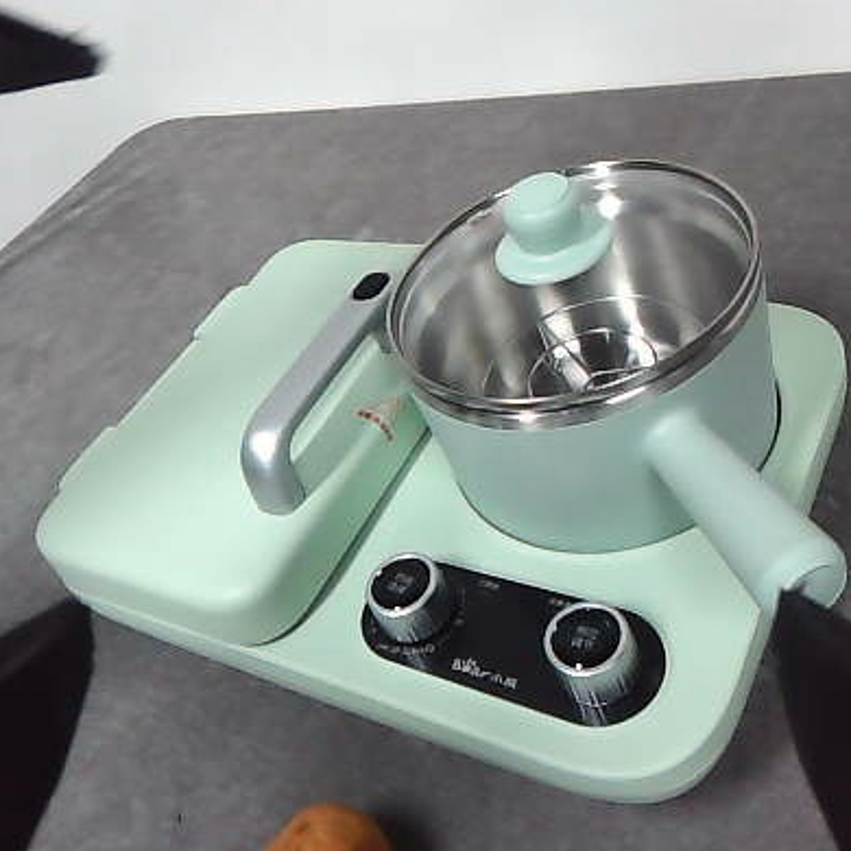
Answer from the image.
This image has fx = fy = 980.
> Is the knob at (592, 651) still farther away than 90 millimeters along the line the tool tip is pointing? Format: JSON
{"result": true}
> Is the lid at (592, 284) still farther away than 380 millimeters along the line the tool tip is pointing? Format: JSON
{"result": false}
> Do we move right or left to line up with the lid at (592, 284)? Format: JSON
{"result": "right"}
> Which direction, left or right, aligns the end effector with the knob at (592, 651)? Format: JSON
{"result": "right"}
